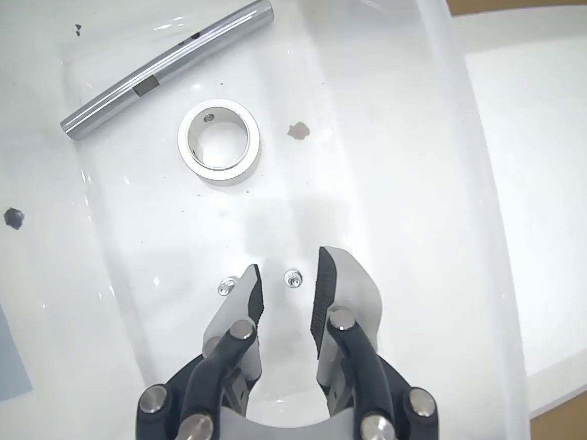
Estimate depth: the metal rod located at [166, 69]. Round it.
It's roughly 15 cm from the lens.
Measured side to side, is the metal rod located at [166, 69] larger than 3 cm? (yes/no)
No
